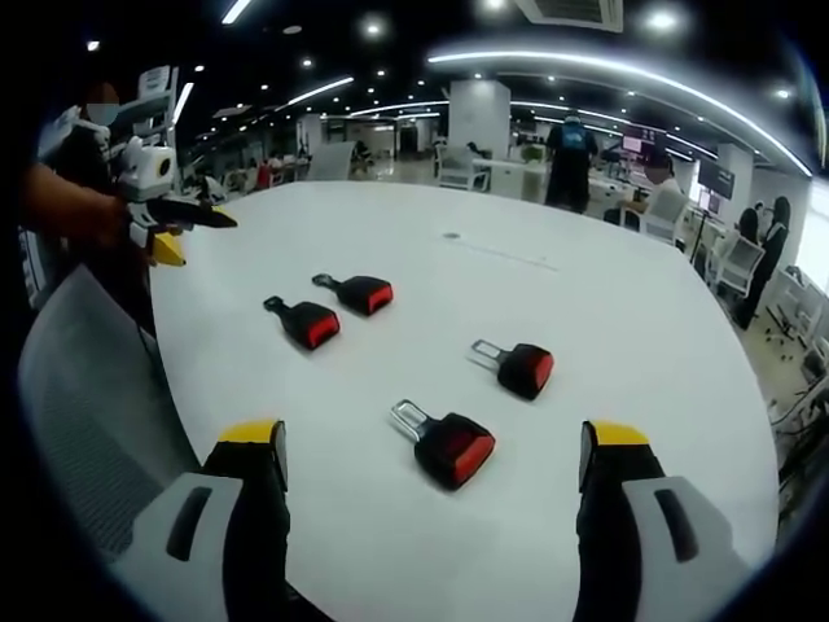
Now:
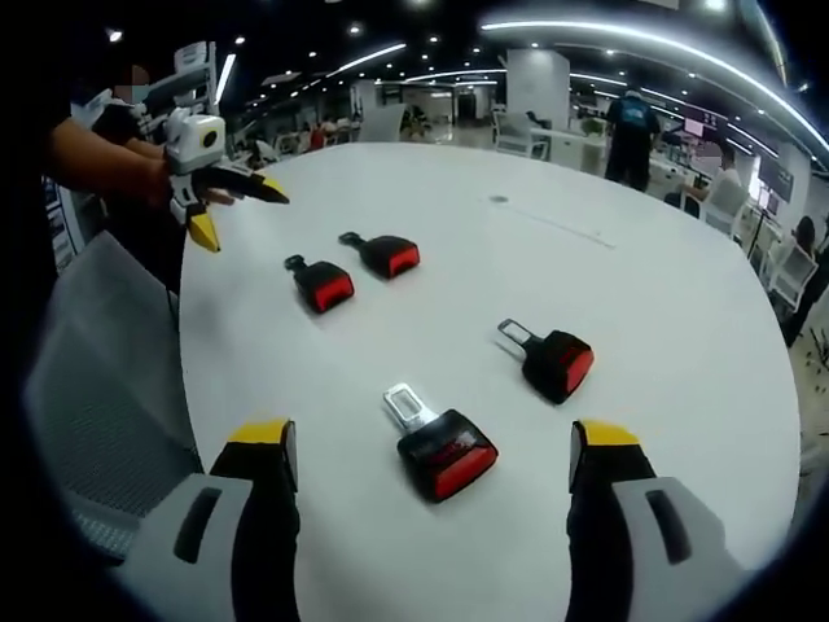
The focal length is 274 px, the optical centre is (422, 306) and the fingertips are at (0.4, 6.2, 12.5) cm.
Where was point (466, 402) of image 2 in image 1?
[457, 408]
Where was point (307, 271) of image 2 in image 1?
[291, 312]
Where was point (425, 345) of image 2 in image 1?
[412, 367]
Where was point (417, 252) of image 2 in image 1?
[391, 289]
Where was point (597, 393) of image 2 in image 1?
[563, 389]
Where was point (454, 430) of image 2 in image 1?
[457, 427]
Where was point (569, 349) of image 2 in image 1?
[533, 357]
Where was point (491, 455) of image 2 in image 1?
[491, 443]
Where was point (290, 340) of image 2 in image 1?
[288, 375]
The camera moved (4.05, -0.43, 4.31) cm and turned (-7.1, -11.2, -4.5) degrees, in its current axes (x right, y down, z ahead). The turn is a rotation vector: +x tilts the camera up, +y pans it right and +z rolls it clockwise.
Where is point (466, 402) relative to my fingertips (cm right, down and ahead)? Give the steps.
Same point in image 1: (457, 408)
Lens distortion: small
Corrected for the turn = (457, 408) rotated by (7.1, 11.2, 4.5) degrees = (504, 379)
Disparity in x = 504 - 466 = 38 px
Pixels from centre = 504 - 422 = 82 px
Depth = (focal length · move right - pixels from centre · move ahead) / disparity = (274 · 4.05 - 82 · 4.31) / 38 = (1109.7 - 353.42) / 38 = 756.28 / 38 = 19.9 cm
Right of the camera ≈ 3.4 cm
Down from the camera ≈ 7.4 cm
Offset = (right, down, depth) - fingertips = (3.4, 7.4, 19.9) - (0.4, 6.2, 12.5) = (3.0, 1.2, 7.4) cm
Would the fingertips close on that exact spot? no
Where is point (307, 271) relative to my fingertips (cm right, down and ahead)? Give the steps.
Same point in image 1: (291, 312)
Lens distortion: small
Corrected for the turn = (291, 312) rotated by (7.1, 11.2, 4.5) degrees = (352, 271)
Disparity in x = 352 - 307 = 45 px
Pixels from centre = 352 - 422 = -70 px
Depth = (focal length · move right - pixels from centre · move ahead) / disparity = (274 · 4.05 - (-70) · 4.31) / 45 = (1109.7 - (-301.7)) / 45 = 1411.4 / 45 = 31.4 cm
Right of the camera ≈ -14.1 cm
Down from the camera ≈ -4.2 cm
Offset = (right, down, depth) - fingertips = (-14.1, -4.2, 31.4) - (0.4, 6.2, 12.5) = (-14.5, -10.4, 18.9) cm
Would the fingertips close on that exact spot? no
